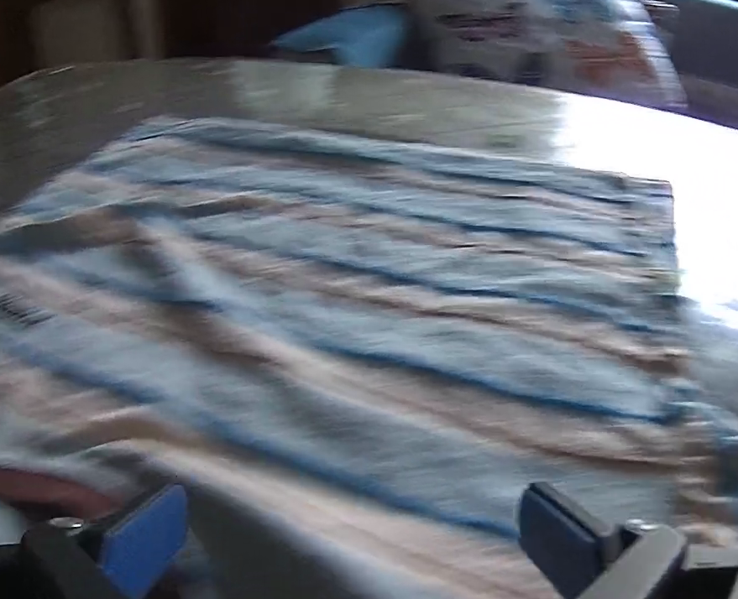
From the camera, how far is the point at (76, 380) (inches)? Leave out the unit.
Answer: 9.4
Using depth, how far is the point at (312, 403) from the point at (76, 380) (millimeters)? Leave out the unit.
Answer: 102
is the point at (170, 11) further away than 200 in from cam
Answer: No
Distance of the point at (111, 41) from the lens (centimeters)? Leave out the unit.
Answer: 244.5
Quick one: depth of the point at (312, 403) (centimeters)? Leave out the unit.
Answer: 22.9
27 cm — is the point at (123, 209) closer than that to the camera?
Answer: No
